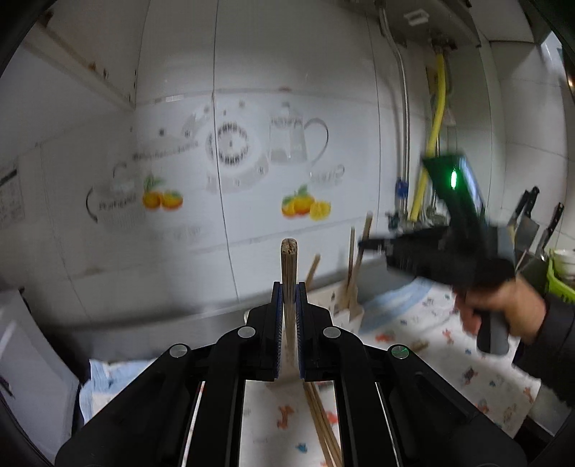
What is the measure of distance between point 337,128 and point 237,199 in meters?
0.222

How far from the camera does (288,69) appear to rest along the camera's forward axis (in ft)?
0.983

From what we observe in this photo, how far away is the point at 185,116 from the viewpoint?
26.7cm

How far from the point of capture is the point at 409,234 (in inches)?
9.00

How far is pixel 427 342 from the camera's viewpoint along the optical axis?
36.5 centimetres

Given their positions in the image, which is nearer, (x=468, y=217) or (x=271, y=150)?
(x=468, y=217)

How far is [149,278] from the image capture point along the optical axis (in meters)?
0.318

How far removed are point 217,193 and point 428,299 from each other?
57.0 centimetres

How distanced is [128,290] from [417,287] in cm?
70.0

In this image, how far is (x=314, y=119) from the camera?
0.348 meters

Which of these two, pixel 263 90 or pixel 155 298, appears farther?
pixel 155 298

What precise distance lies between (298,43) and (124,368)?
70.3 cm

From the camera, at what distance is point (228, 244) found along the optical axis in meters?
0.360

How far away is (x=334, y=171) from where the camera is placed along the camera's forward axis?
397 mm

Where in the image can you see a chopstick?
(288, 262)

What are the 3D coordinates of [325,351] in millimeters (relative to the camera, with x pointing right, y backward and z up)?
(13, -72, -43)

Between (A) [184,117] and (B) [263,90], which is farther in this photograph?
(B) [263,90]

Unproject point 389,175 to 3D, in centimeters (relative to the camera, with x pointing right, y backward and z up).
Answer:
(22.4, -45.5, 13.0)
